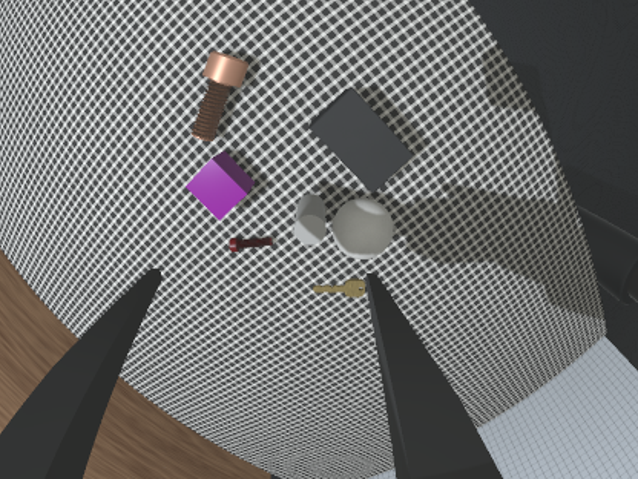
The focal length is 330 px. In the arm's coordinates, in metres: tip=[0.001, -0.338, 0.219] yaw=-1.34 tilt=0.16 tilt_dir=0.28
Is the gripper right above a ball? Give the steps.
Ball: at (362, 229)
Spot straight below the gripper: (289, 179)
Gap right in the image ≈ 0.056 m
Gap up in the image ≈ -0.024 m
Image right, in the arm's axes = (cos(yaw), sin(yaw)) = (cos(-1.34), sin(-1.34)) = (0.229, -0.973)
Image up, in the arm's axes = (-sin(yaw), cos(yaw)) = (0.973, 0.229)
Move = gap right × image right + gap up × image up = 0.056 × (0.229, -0.973) + (-0.024) × (0.973, 0.229) = (-0.011, -0.060) m
Goal = tip + move = (0.001, -0.338) + (-0.011, -0.060) = (-0.010, -0.398) m
Distance to move = √((-0.011)² + (-0.060)²) = 0.061 m
Lined up (within 0.02 m)? 0.061 ≥ 0.02, so no
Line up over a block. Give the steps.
Block: at (220, 184)
Spot straight below the gripper: (289, 179)
Gap right in the image ≈ -0.048 m
Gap up in the image ≈ 0.004 m
Image right, in the arm's axes = (cos(yaw), sin(yaw)) = (cos(-1.34), sin(-1.34)) = (0.229, -0.973)
Image up, in the arm's axes = (-sin(yaw), cos(yaw)) = (0.973, 0.229)
Move = gap right × image right + gap up × image up = -0.048 × (0.229, -0.973) + 0.004 × (0.973, 0.229) = (-0.007, 0.048) m
Goal = tip + move = (0.001, -0.338) + (-0.007, 0.048) = (-0.006, -0.290) m
Distance to move = √((-0.007)² + 0.048²) = 0.049 m
Lined up already (within 0.02 m)? 0.049 ≥ 0.02, so no
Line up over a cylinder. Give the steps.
Cylinder: at (310, 220)
Spot straight below the gripper: (289, 179)
Gap right in the image ≈ 0.019 m
Gap up in the image ≈ -0.017 m
Image right, in the arm's axes = (cos(yaw), sin(yaw)) = (cos(-1.34), sin(-1.34)) = (0.229, -0.973)
Image up, in the arm's axes = (-sin(yaw), cos(yaw)) = (0.973, 0.229)
Move = gap right × image right + gap up × image up = 0.019 × (0.229, -0.973) + (-0.017) × (0.973, 0.229) = (-0.012, -0.022) m
Goal = tip + move = (0.001, -0.338) + (-0.012, -0.022) = (-0.011, -0.360) m
Distance to move = √((-0.012)² + (-0.022)²) = 0.025 m
Lined up already (within 0.02 m)? 0.025 ≥ 0.02, so no
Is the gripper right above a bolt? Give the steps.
Bolt: at (249, 243)
Spot straight below the gripper: (289, 179)
Gap right in the image ≈ -0.034 m
Gap up in the image ≈ -0.054 m
Image right, in the arm's axes = (cos(yaw), sin(yaw)) = (cos(-1.34), sin(-1.34)) = (0.229, -0.973)
Image up, in the arm's axes = (-sin(yaw), cos(yaw)) = (0.973, 0.229)
Move = gap right × image right + gap up × image up = -0.034 × (0.229, -0.973) + (-0.054) × (0.973, 0.229) = (-0.060, 0.021) m
Goal = tip + move = (0.001, -0.338) + (-0.060, 0.021) = (-0.059, -0.317) m
Distance to move = √((-0.060)² + 0.021²) = 0.064 m
Lined up (within 0.02 m)? 0.064 ≥ 0.02, so no
